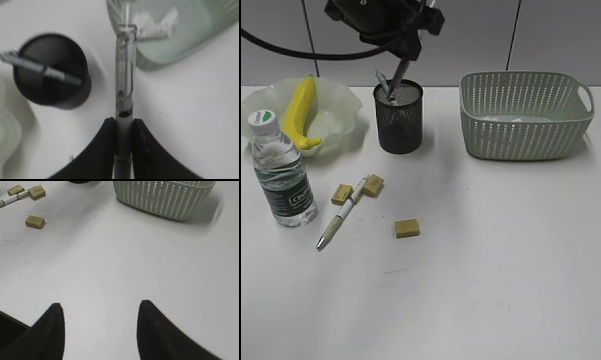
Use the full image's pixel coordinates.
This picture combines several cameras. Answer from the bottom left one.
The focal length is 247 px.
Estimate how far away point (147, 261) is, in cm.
44.6
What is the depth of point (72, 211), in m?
0.531
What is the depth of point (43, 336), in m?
0.086
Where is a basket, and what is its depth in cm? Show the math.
Position in the image: (166, 181)
Endpoints: (114, 189), (212, 189)
Span in the image = 212 - 114 = 98 px
Real span ≈ 19.1 cm
Distance = focal length × real span / span in the image = 247 × 19.1 / 98 = 48.1 cm
